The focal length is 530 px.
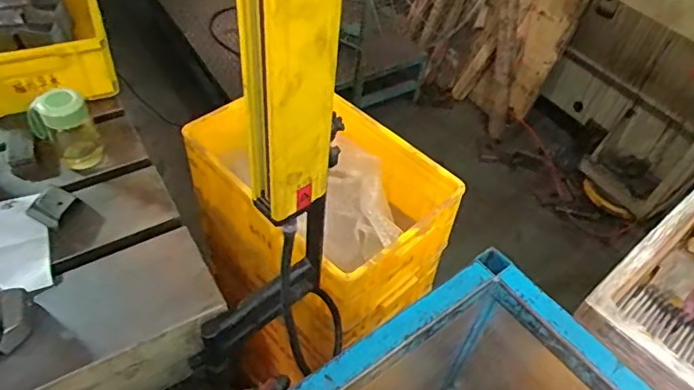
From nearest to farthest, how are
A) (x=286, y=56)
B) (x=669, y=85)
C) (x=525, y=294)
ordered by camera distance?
(x=286, y=56) < (x=525, y=294) < (x=669, y=85)

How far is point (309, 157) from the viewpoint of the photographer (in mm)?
519

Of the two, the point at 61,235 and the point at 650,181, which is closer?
the point at 61,235

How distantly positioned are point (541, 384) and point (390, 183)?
477 millimetres

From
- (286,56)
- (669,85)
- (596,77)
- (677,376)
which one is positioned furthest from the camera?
(596,77)

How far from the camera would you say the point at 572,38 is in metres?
2.45

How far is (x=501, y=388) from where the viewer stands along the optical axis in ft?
2.99

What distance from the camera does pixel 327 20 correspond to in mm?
415

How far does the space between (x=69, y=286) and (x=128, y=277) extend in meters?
0.08

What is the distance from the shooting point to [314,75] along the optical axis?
0.45 meters

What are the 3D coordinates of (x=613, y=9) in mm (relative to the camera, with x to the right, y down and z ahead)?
(1156, -806, 2280)

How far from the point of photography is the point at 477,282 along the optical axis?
72.4 cm

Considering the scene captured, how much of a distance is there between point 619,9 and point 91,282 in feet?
7.77

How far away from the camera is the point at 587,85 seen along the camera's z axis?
256.4 centimetres

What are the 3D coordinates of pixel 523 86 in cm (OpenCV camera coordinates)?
(91.3, -56.1, 272.4)

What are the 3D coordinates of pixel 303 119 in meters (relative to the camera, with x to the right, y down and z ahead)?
(-0.039, -0.067, 0.467)

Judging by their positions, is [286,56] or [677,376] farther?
[677,376]

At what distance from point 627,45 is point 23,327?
8.151 ft

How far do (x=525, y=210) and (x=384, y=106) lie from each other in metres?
0.94

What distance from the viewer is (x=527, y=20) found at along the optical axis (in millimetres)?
2596

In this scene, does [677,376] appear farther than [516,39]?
No

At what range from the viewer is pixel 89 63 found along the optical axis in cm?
96.4

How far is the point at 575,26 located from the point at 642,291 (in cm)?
130.9
